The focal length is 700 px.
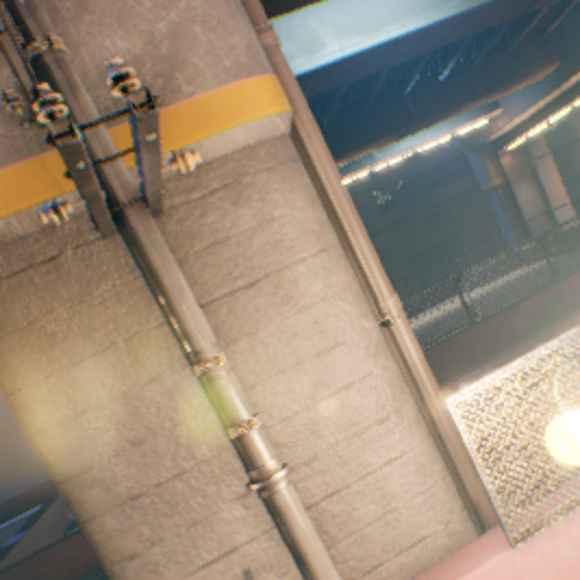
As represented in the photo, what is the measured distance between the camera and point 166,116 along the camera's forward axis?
610cm

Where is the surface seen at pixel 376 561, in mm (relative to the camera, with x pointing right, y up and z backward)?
(791, -2476, -5966)

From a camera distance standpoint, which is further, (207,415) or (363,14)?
(363,14)

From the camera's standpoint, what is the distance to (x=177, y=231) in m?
6.06

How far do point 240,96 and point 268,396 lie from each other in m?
2.50

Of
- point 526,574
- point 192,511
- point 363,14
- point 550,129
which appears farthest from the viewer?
point 550,129

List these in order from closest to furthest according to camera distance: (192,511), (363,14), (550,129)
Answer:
(192,511) < (363,14) < (550,129)

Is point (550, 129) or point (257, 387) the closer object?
point (257, 387)

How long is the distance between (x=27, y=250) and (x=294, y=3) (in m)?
8.47

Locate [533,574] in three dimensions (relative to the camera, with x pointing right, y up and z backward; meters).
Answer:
(1.78, -2.09, -4.64)

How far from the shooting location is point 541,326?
16.4 meters

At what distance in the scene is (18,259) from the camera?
5841 millimetres

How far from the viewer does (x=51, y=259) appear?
5.88m

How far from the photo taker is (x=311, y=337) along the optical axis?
20.1 ft

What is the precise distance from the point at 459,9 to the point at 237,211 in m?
13.4

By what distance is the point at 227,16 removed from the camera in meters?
6.33

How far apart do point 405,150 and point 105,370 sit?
3043cm

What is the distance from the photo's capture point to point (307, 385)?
6065mm

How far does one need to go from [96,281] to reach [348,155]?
23.6 meters

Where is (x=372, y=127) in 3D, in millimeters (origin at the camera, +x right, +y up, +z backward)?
(3465, 6189, -28601)

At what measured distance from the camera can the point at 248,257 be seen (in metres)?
6.12

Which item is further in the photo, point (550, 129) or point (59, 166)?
point (550, 129)

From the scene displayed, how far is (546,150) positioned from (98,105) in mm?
52585
